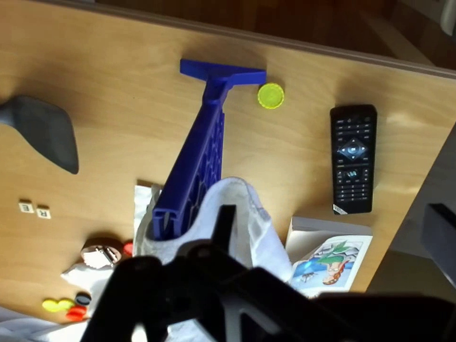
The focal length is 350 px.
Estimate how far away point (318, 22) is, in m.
1.10
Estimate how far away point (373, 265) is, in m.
0.60
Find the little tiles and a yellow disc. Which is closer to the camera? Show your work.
Little tiles: at (42, 213), depth ≈ 56.0 cm
Yellow disc: at (270, 96), depth ≈ 42.6 cm
Depths: 42.6 < 56.0
Closer: yellow disc
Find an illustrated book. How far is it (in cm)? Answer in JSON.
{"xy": [331, 265], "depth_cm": 55.5}
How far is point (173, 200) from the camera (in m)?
0.22
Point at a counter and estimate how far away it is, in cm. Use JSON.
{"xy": [118, 143], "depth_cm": 47.9}
